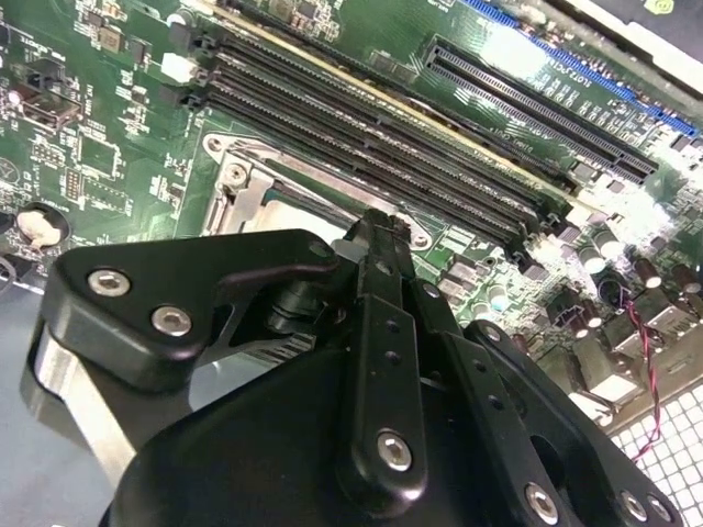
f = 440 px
depth difference (the spot at pixel 458,166 farther than the spot at pixel 243,316) (inches):
2.4
depth difference (the spot at pixel 226,91 farther than the spot at pixel 127,286) (inches):
3.5
the spot at pixel 467,410 camera depth (inches):
3.2
the spot at pixel 430,428 distance from viewpoint (inches):
3.1
sensor-to-spot at pixel 572,501 distance (inches):
3.3
true distance the spot at pixel 127,286 to the spot at pixel 458,166 (inches):
5.0
